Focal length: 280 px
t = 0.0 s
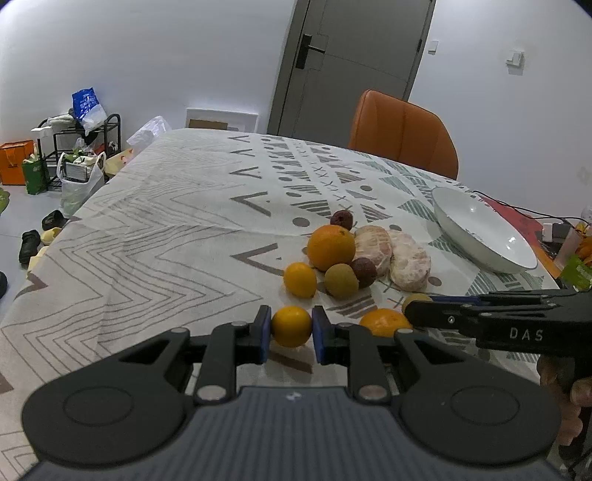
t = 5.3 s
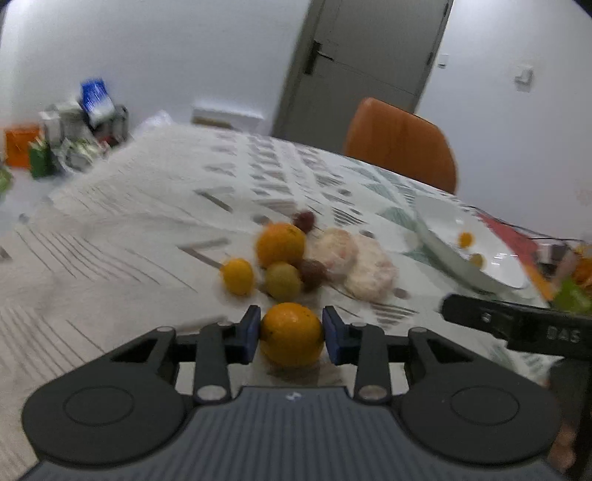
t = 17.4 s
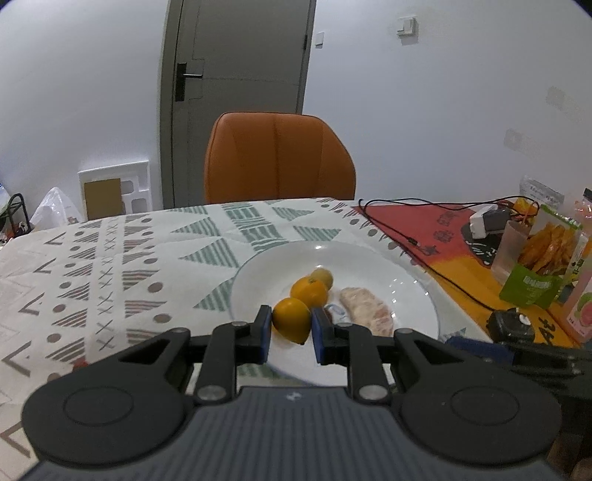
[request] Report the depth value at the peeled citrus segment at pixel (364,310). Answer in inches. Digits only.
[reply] 10.6
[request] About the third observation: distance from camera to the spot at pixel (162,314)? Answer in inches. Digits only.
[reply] 9.9
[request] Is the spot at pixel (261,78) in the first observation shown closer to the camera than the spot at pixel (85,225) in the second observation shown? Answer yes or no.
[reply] No
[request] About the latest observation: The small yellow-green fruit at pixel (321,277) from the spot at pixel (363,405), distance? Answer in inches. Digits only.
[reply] 9.5
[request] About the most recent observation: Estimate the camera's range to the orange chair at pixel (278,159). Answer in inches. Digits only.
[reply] 31.0
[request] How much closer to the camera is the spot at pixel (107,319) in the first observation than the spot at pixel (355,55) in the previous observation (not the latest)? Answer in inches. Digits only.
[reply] 48.4
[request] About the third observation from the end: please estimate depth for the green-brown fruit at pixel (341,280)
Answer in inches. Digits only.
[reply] 8.0
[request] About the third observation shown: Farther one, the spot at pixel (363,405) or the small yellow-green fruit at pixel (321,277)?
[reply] small yellow-green fruit at pixel (321,277)
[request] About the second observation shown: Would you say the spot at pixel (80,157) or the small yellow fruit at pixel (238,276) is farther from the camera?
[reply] spot at pixel (80,157)
